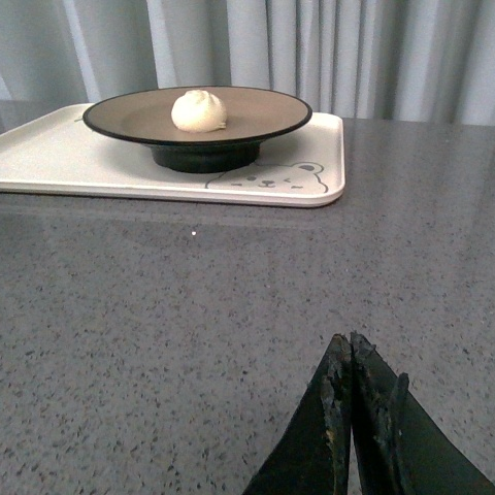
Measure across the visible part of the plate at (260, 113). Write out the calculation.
Physical size ~ 17.3 cm
Edges: (94, 129), (293, 129)
Size in pixels = 293 - 94 = 199 px
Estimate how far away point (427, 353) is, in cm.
21.1
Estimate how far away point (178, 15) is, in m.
0.54
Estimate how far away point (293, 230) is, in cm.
31.5
